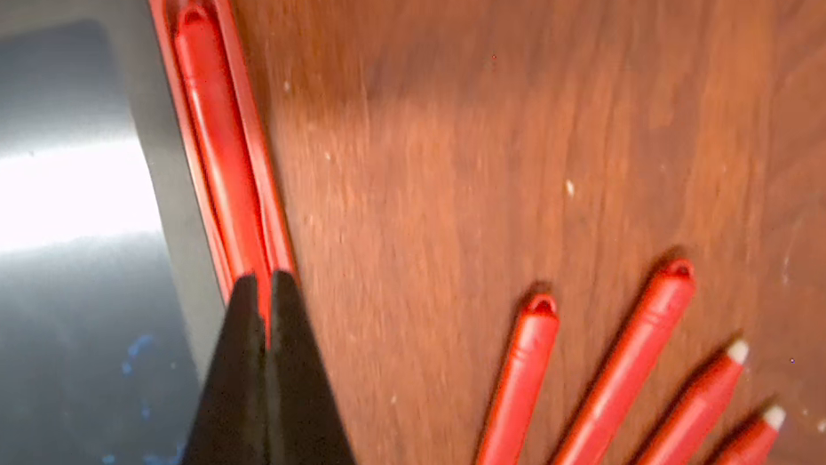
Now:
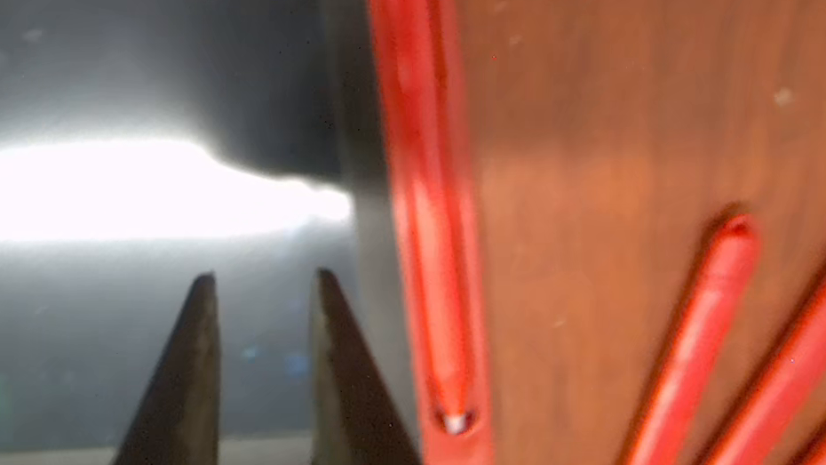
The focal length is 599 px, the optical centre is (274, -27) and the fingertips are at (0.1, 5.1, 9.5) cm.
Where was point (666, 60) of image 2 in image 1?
[465, 164]
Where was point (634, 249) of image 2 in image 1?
[453, 330]
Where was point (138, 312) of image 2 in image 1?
out of view
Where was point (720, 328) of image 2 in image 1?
[530, 394]
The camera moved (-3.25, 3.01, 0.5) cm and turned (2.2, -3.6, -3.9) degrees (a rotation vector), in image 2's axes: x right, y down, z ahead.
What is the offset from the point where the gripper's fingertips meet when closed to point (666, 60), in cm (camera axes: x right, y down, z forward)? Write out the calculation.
Match in image 1: (465, 164)
Lens distortion: small
Without the rotation = (465, 164) rotated by (-2.2, 3.6, 3.9) degrees = (495, 209)
Disparity in x = 495 - 666 = -171 px
Pixels from centre = 495 - 274 = 221 px
Depth = (focal length · move right - pixels from centre · move ahead) / disparity = (599 · (-3.25) - 221 · 0.5) / (-171) = (-1946.75 - 110.5) / (-171) = -2057.25 / (-171) = 12.0 cm
Right of the camera ≈ 7.9 cm
Down from the camera ≈ 1.6 cm
Offset = (right, down, depth) - fingertips = (7.9, 1.6, 12.0) - (0.1, 5.1, 9.5) = (7.8, -3.5, 2.5) cm
Between the fingers? no
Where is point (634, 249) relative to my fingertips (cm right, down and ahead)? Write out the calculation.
Match in image 1: (453, 330)
Lens distortion: small
Without the rotation = (453, 330) rotated by (-2.2, 3.6, 3.9) degrees = (473, 383)
Disparity in x = 473 - 634 = -161 px
Pixels from centre = 473 - 274 = 199 px
Depth = (focal length · move right - pixels from centre · move ahead) / disparity = (599 · (-3.25) - 199 · 0.5) / (-161) = (-1946.75 - 99.5) / (-161) = -2046.25 / (-161) = 12.7 cm
Right of the camera ≈ 7.7 cm
Down from the camera ≈ 5.5 cm
Offset = (right, down, depth) - fingertips = (7.7, 5.5, 12.7) - (0.1, 5.1, 9.5) = (7.6, 0.4, 3.2) cm
Between the fingers? no
